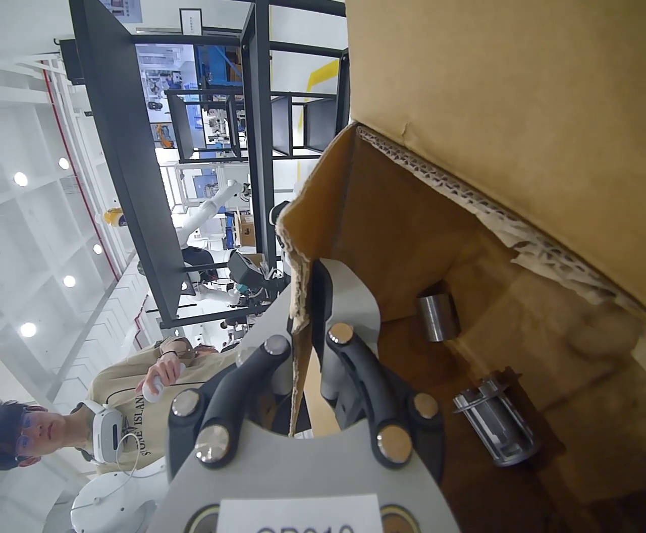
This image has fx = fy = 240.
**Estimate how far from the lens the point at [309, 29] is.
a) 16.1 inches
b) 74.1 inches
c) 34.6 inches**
b

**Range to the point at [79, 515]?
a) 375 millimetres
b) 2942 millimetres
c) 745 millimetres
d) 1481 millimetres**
a

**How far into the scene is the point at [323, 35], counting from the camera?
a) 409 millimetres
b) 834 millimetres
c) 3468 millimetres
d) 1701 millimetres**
d

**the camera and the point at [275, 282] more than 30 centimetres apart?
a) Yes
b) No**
a

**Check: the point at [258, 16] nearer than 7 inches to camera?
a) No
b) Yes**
a

